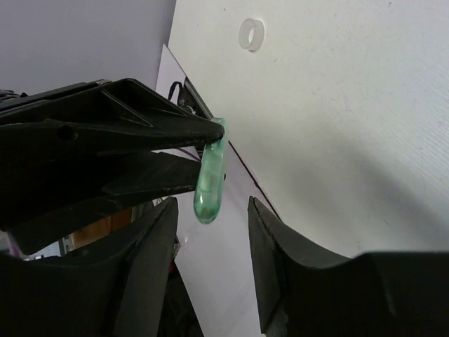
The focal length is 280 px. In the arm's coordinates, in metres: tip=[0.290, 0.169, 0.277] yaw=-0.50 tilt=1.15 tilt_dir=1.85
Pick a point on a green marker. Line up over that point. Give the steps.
Green marker: pixel (209, 185)
Spot straight below the gripper: (429, 165)
Gap right in the picture ≈ 0.014 m, ignoring height (the point only appears left of the landing spot because of the viewpoint)
Gap up in the picture ≈ 0.013 m, ignoring height (the point only appears below the landing spot because of the viewpoint)
Picture right, in the arm's axes = (cos(yaw), sin(yaw)) = (cos(-0.50), sin(-0.50)) = (0.878, -0.479)
Picture up, in the arm's axes = (-sin(yaw), cos(yaw)) = (0.479, 0.878)
Move = gap right × picture right + gap up × picture up = 0.014 × (0.878, -0.479) + 0.013 × (0.479, 0.878) = (0.019, 0.005) m
New position = tip + move = (0.290, 0.169) + (0.019, 0.005) = (0.309, 0.174) m
Distance to move = √(0.019² + 0.005²) = 0.01965 m
Lined up before moving (within 0.02 m)? 0.01965 < 0.02, so yes
